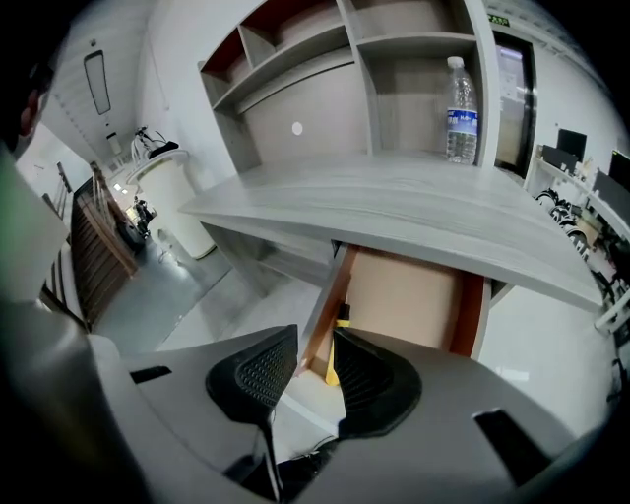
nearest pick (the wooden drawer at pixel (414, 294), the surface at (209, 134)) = the wooden drawer at pixel (414, 294)
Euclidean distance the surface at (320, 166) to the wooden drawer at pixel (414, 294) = 30 centimeters
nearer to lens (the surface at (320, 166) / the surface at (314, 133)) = the surface at (320, 166)
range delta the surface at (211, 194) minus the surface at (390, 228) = 33 centimeters
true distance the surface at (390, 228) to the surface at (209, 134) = 119 centimeters
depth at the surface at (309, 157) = 48 centimeters
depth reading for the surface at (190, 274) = 84 centimeters
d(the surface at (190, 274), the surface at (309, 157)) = 104 centimeters
